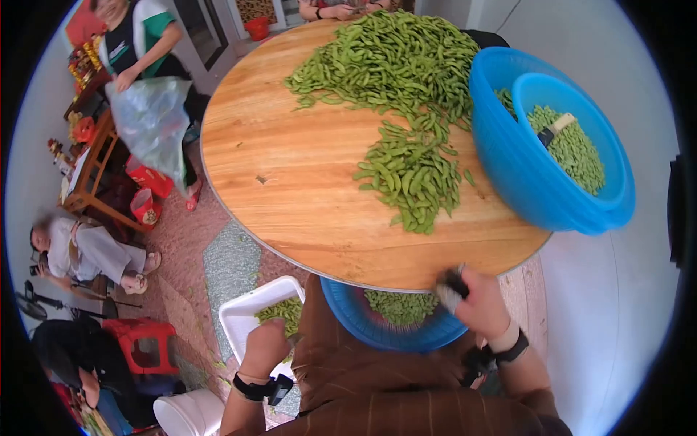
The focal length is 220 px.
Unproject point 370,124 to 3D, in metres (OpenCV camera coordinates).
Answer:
(0.052, -0.184, 0.447)

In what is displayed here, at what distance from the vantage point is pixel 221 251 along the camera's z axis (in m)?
1.168

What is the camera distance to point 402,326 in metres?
0.521

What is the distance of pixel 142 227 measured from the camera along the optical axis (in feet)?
4.138

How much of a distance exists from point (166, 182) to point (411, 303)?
1.744 meters

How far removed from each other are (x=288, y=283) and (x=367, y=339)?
43.6 cm

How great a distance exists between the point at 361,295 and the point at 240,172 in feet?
1.431

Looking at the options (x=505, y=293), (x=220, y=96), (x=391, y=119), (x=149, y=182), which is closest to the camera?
(x=391, y=119)

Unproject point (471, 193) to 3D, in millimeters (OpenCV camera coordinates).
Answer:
(237, -35, 372)

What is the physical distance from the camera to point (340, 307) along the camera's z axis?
45.9 centimetres

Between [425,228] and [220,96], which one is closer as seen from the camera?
[425,228]

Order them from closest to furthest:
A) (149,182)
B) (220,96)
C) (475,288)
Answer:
(475,288), (220,96), (149,182)

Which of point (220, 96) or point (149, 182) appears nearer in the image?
point (220, 96)

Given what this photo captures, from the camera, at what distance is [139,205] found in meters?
1.143

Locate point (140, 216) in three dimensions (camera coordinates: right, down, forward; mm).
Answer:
(-1579, 32, 1176)

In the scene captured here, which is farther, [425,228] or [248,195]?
[248,195]

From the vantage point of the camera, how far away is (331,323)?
1.615ft

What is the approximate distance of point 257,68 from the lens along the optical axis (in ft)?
1.944

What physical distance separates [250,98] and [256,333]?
1.874 ft

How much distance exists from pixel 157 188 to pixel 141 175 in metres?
0.180

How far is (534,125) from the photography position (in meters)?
0.299

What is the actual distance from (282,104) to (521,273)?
148.0 cm

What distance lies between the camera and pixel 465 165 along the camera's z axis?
0.395 metres
